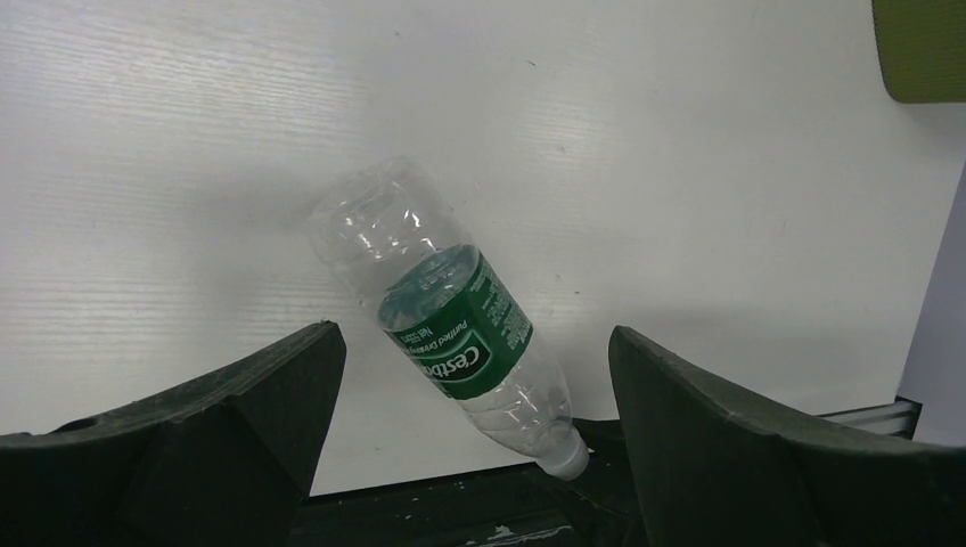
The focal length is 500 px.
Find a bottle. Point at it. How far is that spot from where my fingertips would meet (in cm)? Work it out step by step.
Where the fingertips would meet: at (474, 334), depth ≈ 14.9 cm
Bottle: at (431, 299), depth ≈ 23.5 cm
Ahead = object depth - fingertip depth = 23.5 - 14.9 = 8.6 cm
Right of the fingertips ≈ -2.3 cm
Down from the fingertips ≈ -0.7 cm
Distance = √(ahead² + right² + down²) = √(8.6² + (-2.3)² + (-0.7)²) = 8.9 cm
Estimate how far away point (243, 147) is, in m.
0.269
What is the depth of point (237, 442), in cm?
8.9
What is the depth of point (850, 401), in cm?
59.8
